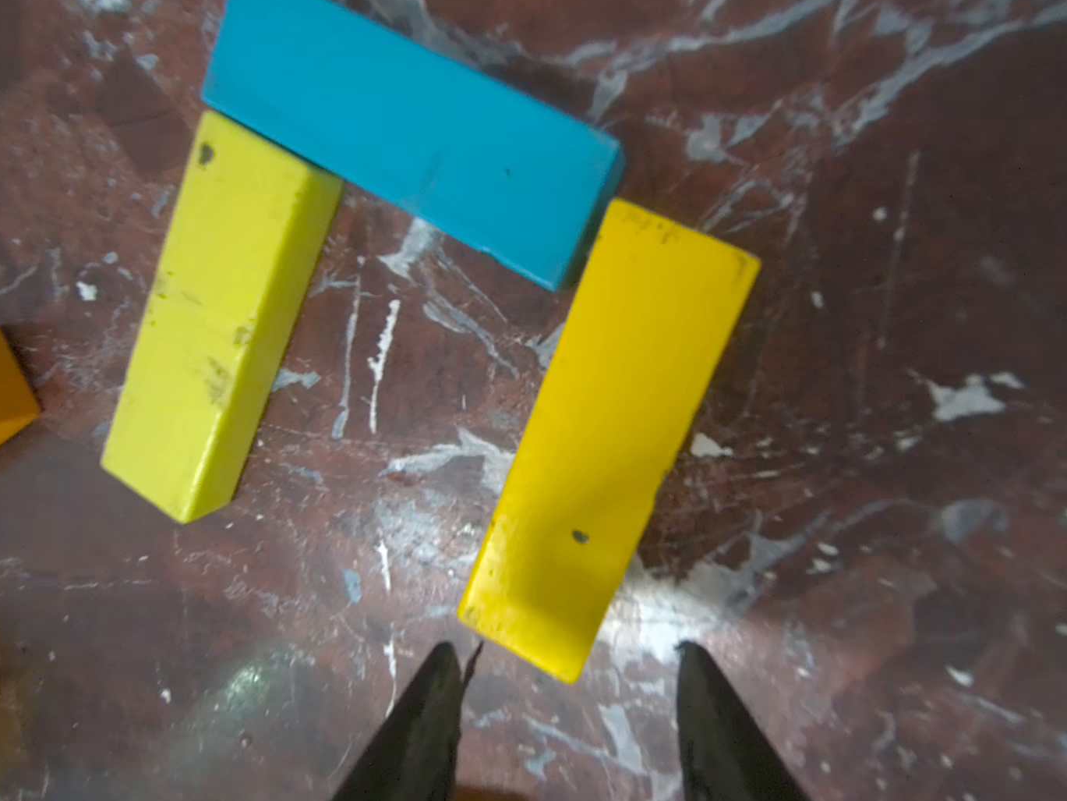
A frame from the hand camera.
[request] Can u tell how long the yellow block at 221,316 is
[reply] 8.8 cm
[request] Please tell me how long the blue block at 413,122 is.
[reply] 9.2 cm
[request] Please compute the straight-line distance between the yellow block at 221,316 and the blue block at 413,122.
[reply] 6.2 cm
